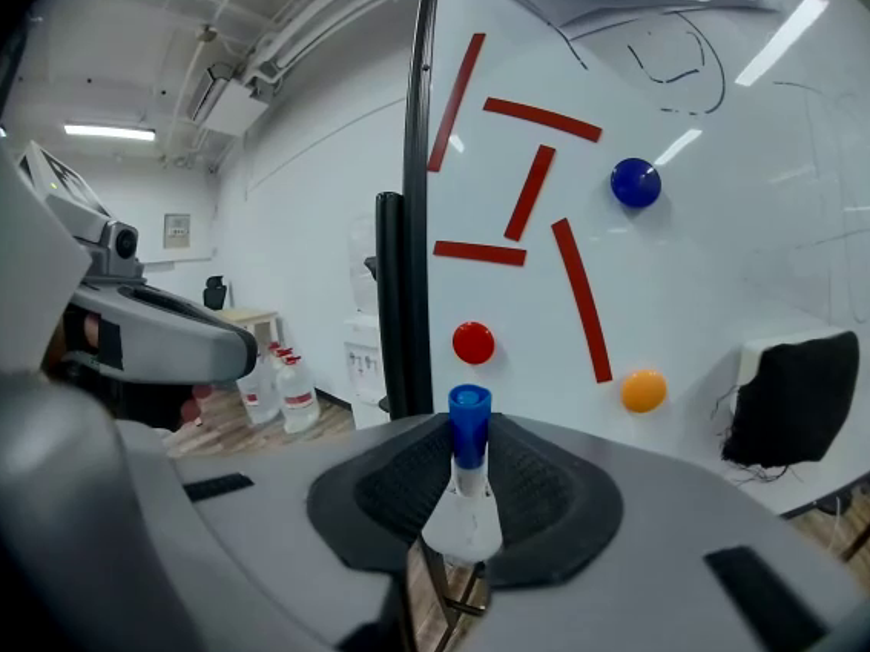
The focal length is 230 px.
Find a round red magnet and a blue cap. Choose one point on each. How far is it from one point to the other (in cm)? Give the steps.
Round red magnet: pixel (473, 344), depth ≈ 15.3 cm
Blue cap: pixel (468, 428), depth ≈ 10.0 cm
Offset in the image plane ≈ 3.1 cm
Depth offset = 15.3 - 10.0 = 5.3 cm
Distance = √(offset in the image plane² + depth offset²) = √(3.1² + 5.3²) = 6.1 cm
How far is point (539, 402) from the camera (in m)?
0.149
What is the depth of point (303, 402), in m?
1.405
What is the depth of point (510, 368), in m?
0.154
